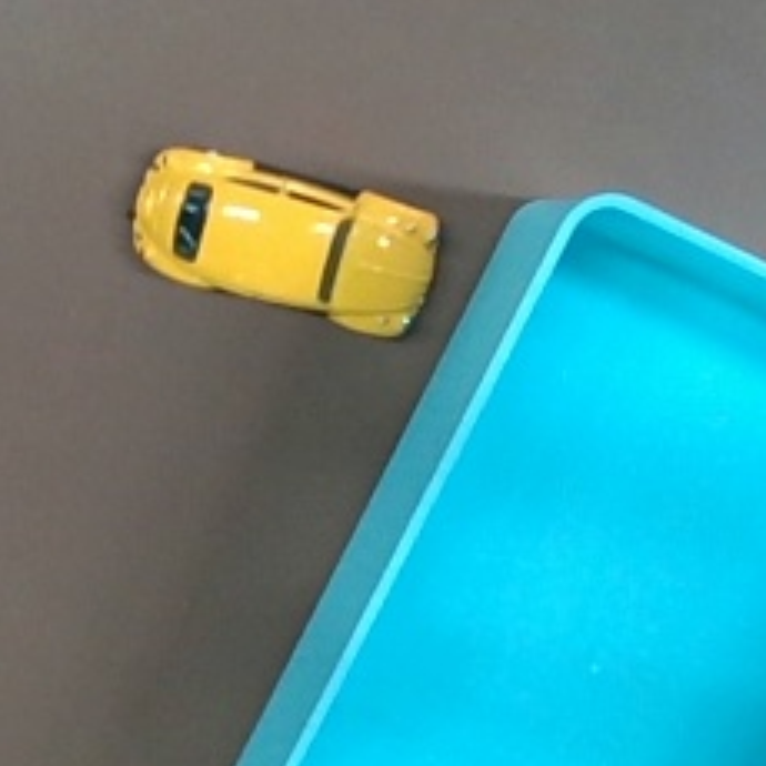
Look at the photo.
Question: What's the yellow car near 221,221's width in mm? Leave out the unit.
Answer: 43

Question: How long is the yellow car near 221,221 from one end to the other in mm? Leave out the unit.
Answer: 104

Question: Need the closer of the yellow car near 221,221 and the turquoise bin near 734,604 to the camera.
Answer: yellow car

